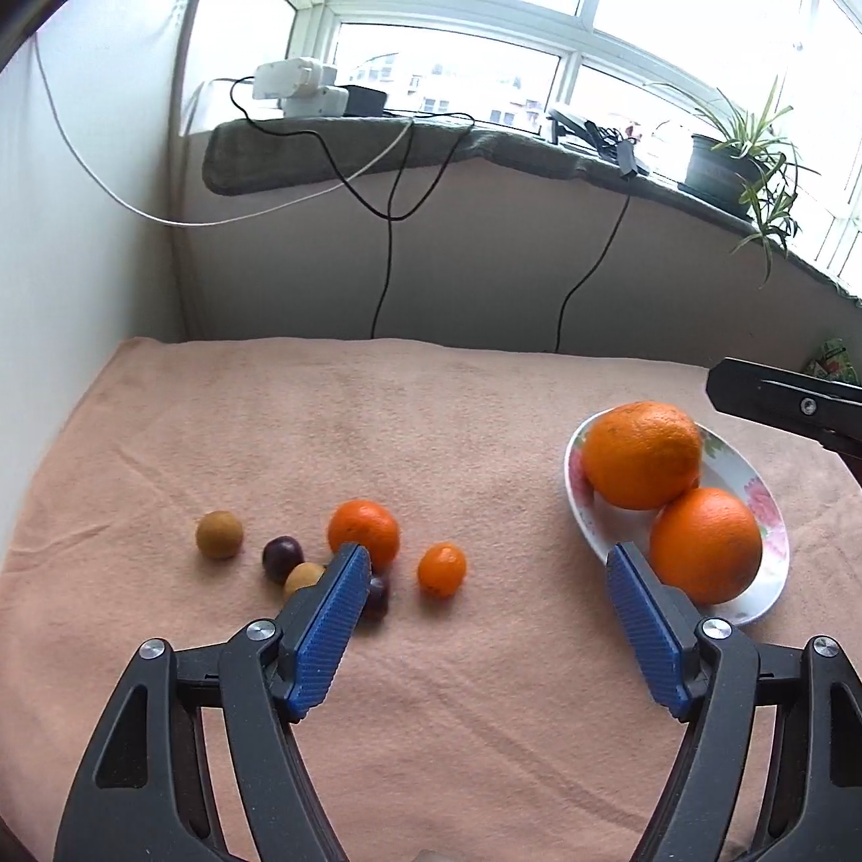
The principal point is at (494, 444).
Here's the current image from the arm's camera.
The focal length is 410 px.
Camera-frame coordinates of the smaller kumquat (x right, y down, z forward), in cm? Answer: (-2.3, 6.1, 18.8)
